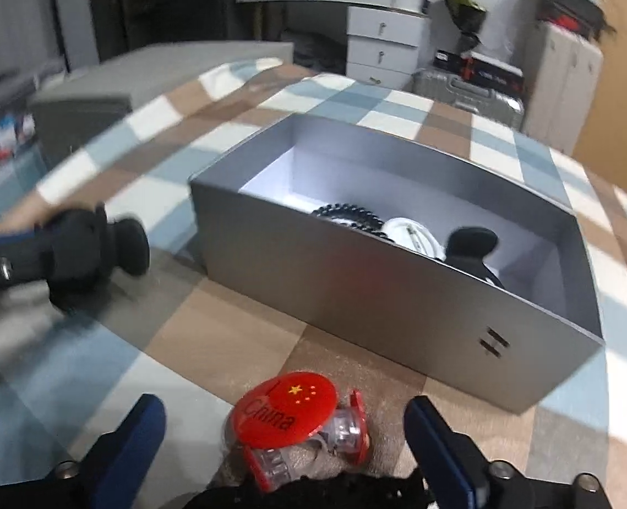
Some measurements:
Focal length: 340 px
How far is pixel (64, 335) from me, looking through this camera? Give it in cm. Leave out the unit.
14.5

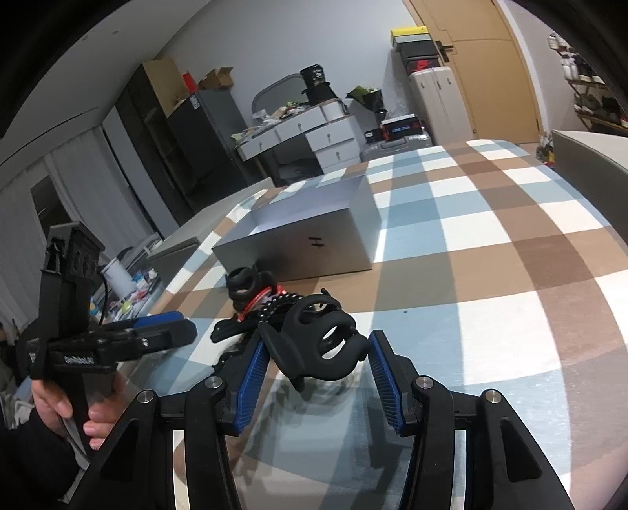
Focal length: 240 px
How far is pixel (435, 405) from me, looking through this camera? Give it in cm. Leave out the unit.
6.2

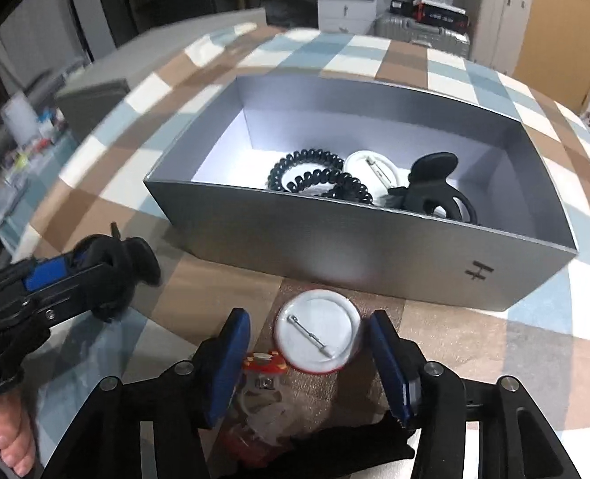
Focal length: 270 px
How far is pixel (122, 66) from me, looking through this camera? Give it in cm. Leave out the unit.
31.4

